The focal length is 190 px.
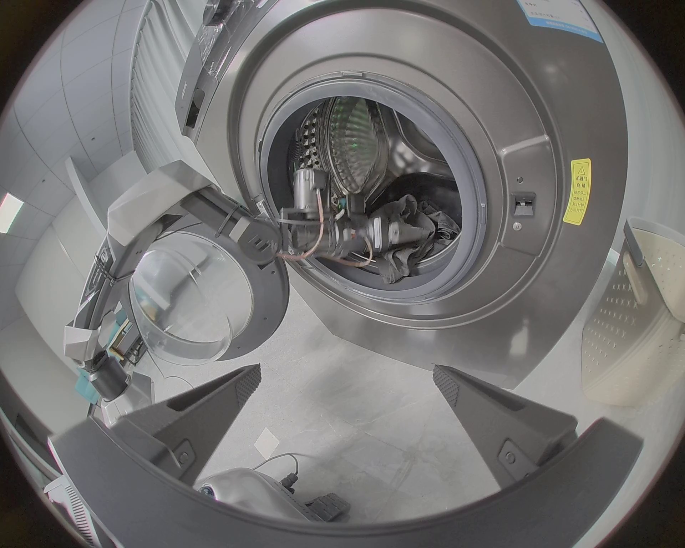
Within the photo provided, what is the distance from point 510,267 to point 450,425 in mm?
421

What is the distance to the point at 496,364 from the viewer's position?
26.8 cm

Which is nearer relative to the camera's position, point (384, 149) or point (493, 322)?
point (493, 322)

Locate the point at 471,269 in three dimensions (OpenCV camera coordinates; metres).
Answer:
(0.148, -0.005, 0.187)

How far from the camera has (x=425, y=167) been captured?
366 millimetres

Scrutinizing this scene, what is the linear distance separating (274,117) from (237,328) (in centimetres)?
43.3

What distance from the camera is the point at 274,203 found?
0.973 feet

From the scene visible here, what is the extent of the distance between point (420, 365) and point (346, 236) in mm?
421

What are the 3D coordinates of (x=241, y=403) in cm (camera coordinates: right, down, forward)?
(-5.1, 6.5, 7.4)

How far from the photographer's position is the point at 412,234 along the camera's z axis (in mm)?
309

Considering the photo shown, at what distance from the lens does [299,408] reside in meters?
0.52

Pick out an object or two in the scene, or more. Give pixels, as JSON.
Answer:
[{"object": "bright rectangular light", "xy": [8, 211]}, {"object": "white panelled wall", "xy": [71, 92]}]

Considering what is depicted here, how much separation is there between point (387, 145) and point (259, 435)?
0.96 meters

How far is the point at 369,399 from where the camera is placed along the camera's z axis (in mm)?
469

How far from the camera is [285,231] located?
0.778ft

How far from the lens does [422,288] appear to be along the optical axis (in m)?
0.26

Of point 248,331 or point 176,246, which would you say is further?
point 248,331

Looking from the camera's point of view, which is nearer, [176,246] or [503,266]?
[503,266]
